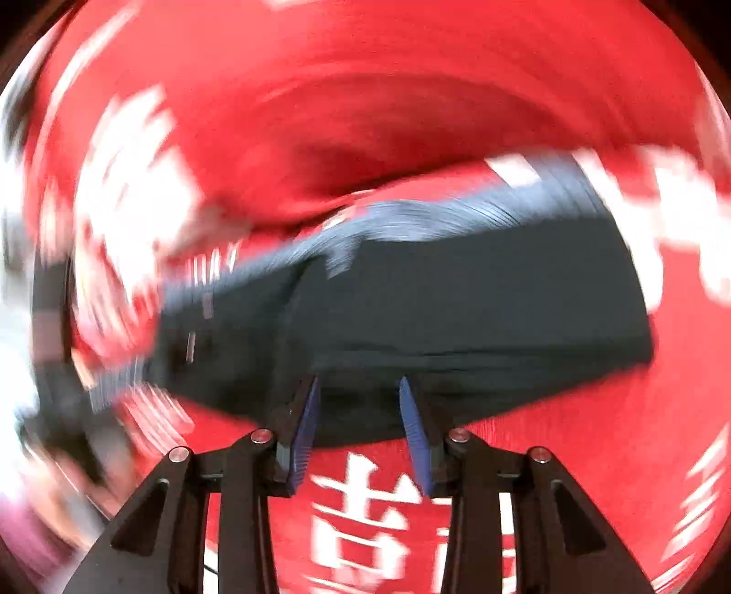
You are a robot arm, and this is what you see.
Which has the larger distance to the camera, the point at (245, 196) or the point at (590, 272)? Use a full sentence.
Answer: Of the pair the point at (245, 196) and the point at (590, 272), the one farther out is the point at (245, 196).
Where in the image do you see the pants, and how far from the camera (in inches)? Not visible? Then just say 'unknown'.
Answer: (456, 301), 8.2 inches
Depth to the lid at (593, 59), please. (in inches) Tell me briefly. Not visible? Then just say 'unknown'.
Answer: unknown
